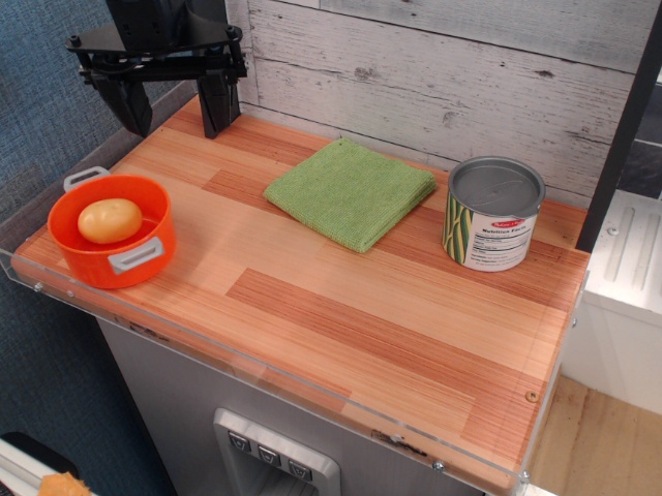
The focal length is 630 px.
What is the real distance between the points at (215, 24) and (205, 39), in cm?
1.4
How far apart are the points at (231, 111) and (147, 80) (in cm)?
5.4
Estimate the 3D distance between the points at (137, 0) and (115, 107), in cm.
8.0
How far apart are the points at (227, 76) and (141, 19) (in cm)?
5.7
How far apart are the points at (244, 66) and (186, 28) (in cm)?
4.0
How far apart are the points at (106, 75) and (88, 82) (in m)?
0.019
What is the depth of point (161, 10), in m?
0.342
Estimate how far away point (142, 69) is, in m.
0.381
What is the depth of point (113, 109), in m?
0.394
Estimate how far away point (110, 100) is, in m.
0.388
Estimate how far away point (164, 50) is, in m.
0.361
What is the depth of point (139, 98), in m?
0.411
